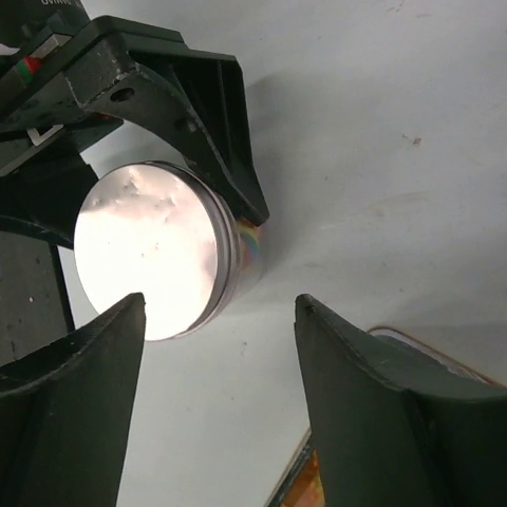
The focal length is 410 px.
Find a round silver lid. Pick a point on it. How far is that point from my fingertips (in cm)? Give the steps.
Where the fingertips would meet: pixel (218, 302), depth ~ 14.9 cm
Round silver lid: pixel (146, 235), depth ~ 18.4 cm
Forward = object depth - fingertip depth = 18.4 - 14.9 = 3.5 cm
Right of the fingertips ~ -3.3 cm
Down from the fingertips ~ -2.6 cm
Distance = sqrt(forward**2 + right**2 + down**2) = sqrt(3.5**2 + (-3.3)**2 + (-2.6)**2) = 5.5 cm
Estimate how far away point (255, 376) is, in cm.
25.1
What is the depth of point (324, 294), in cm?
22.7
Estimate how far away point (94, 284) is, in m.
0.198
